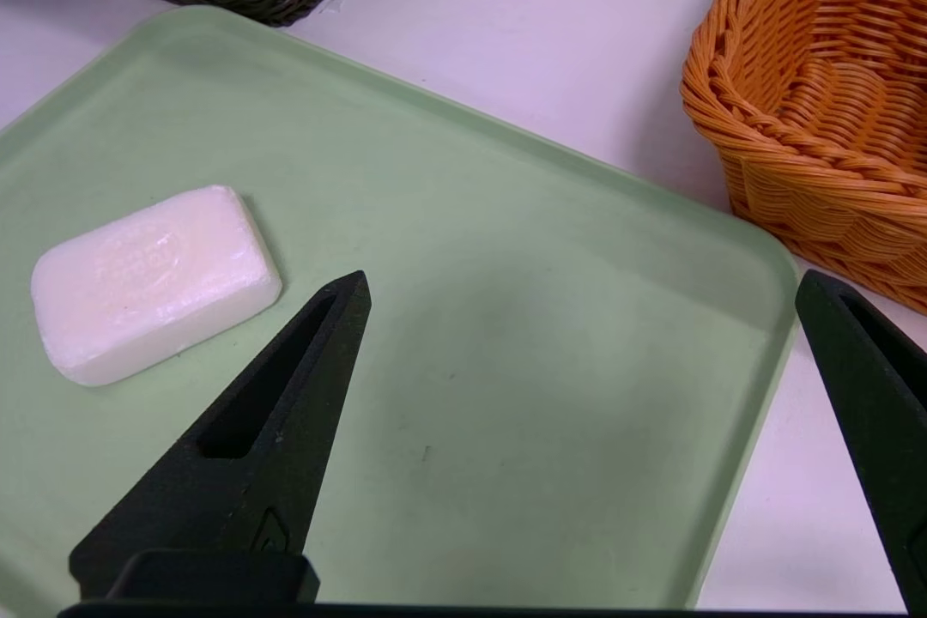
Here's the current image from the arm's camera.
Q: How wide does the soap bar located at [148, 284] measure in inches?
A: 2.4 inches.
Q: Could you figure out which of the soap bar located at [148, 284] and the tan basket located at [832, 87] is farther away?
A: The tan basket.
